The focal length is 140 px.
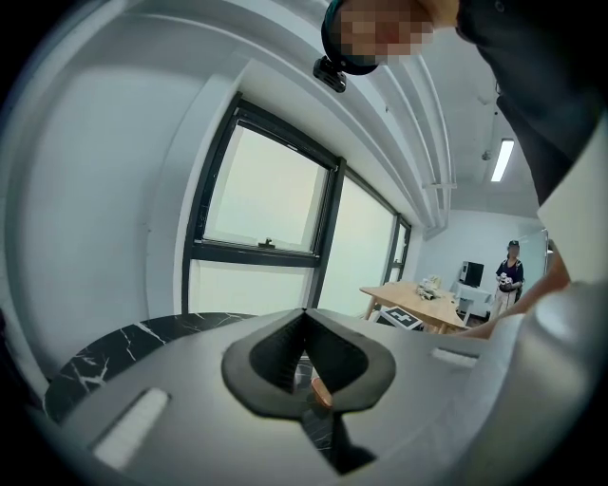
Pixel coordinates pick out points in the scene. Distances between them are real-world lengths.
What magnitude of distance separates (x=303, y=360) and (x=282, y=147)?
3.676 feet

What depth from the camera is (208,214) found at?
698 mm

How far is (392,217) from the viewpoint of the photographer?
2.097 m

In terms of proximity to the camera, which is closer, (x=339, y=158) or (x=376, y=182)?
(x=339, y=158)

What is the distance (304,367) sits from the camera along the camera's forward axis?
0.309 m

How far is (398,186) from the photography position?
1.333 m

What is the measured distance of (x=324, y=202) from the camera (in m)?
1.114

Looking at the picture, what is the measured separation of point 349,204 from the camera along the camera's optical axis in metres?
1.349

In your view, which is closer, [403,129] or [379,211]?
[403,129]

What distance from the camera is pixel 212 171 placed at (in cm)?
59.8

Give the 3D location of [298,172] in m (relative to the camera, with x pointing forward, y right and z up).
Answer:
(0.981, -0.034, 0.496)

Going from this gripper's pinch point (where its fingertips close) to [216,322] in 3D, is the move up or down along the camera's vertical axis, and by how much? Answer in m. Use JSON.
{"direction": "down", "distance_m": 0.227}

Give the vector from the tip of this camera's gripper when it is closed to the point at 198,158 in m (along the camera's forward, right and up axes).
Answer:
(0.266, -0.361, 0.330)

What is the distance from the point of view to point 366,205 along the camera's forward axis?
60.74 inches

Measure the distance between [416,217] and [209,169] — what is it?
9.282 feet

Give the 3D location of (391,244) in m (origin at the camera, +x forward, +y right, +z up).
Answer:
(2.135, 1.452, -0.067)

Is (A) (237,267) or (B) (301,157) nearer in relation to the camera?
(A) (237,267)

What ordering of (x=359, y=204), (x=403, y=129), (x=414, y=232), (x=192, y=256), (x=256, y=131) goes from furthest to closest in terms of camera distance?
(x=414, y=232) > (x=359, y=204) > (x=403, y=129) > (x=256, y=131) > (x=192, y=256)

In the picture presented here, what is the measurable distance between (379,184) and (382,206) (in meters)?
0.496

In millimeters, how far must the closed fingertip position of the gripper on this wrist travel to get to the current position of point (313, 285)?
1069

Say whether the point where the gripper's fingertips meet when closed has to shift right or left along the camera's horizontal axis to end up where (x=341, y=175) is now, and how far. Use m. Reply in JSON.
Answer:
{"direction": "right", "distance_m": 0.311}

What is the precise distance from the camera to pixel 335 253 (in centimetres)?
131.8

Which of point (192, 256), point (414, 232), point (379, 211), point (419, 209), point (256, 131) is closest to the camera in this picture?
point (192, 256)

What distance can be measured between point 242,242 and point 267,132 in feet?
2.276

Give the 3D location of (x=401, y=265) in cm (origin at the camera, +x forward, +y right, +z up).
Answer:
(259.3, 201.5, -51.5)

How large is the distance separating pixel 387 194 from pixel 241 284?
1827 mm

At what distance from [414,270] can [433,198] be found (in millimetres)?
1495
